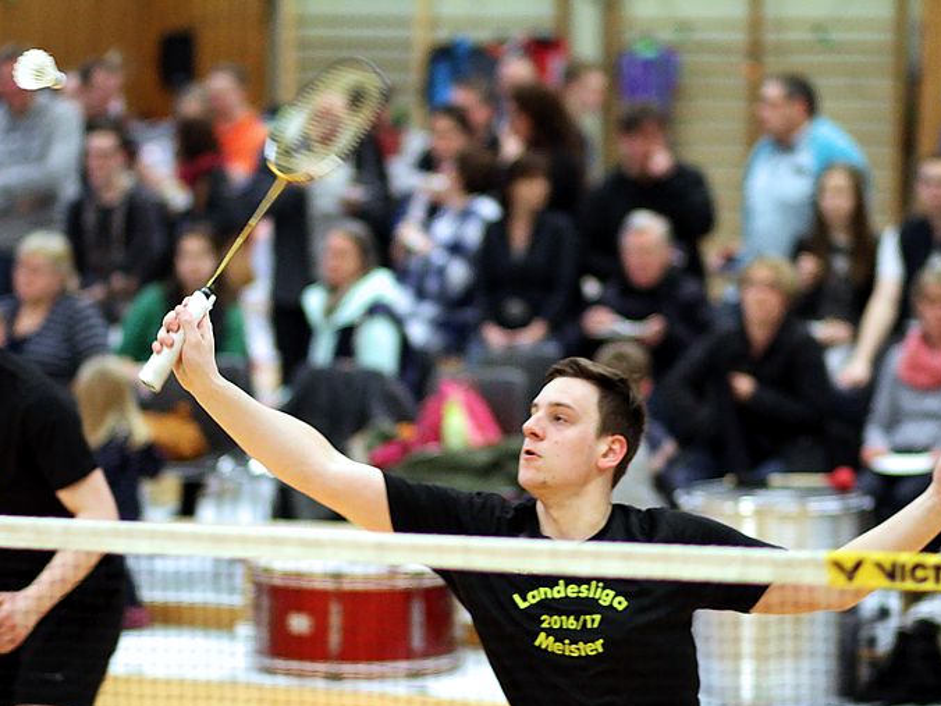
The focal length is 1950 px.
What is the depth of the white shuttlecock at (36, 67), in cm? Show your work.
Endpoints: (11, 74), (65, 74)
Real size ≈ 16.2 cm
Apparent size = 65 − 11 = 54 px
Depth = focal length × real size / apparent size = 1950 × 16.2 / 54 = 585.0 cm
